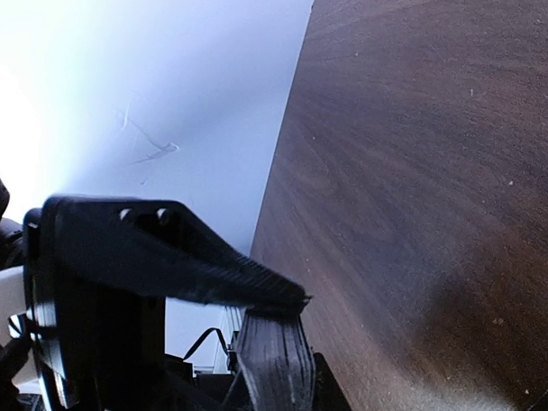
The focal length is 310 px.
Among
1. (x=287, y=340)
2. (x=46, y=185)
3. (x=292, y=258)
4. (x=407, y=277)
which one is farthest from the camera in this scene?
(x=46, y=185)

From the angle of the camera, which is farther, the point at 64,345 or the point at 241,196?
the point at 241,196

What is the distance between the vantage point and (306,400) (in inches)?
2.52

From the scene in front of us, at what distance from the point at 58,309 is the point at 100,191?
1.356ft

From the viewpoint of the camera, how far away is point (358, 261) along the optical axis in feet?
0.58

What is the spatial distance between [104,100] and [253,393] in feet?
1.40

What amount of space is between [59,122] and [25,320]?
384 millimetres

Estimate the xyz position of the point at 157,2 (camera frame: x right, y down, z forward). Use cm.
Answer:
(-15.5, -26.6, 32.1)

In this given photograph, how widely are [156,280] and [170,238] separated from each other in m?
0.04

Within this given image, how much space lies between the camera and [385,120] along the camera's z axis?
6.59 inches

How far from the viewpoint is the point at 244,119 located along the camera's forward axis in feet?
1.32

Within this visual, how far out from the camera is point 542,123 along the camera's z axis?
0.242 feet

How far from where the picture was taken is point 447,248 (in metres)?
0.11

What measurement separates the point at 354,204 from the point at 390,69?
88 mm

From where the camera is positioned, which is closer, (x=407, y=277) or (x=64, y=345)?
(x=64, y=345)

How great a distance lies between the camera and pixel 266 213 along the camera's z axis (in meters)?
0.38

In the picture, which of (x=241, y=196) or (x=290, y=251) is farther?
(x=241, y=196)

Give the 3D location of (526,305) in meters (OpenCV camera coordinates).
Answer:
(0.084, 0.033, 0.073)

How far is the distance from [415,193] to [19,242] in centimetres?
20.3

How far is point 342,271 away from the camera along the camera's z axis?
19.4cm

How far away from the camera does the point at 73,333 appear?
0.09 m

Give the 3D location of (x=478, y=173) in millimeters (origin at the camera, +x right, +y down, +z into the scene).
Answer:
(81, -13, 102)

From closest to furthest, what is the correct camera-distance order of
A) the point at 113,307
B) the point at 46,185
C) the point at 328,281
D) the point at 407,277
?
the point at 113,307
the point at 407,277
the point at 328,281
the point at 46,185
